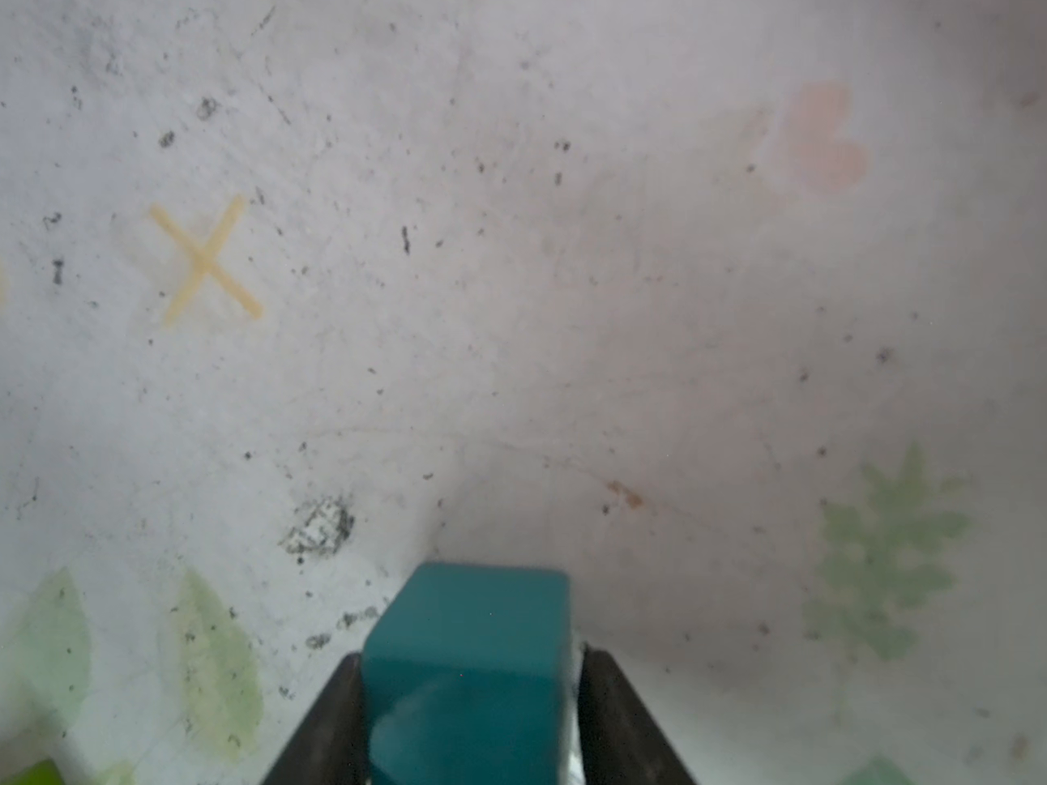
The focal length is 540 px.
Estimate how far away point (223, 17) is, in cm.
11.0
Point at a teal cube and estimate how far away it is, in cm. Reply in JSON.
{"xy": [466, 656], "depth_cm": 8.1}
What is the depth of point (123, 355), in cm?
12.5
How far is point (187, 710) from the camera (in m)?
0.13
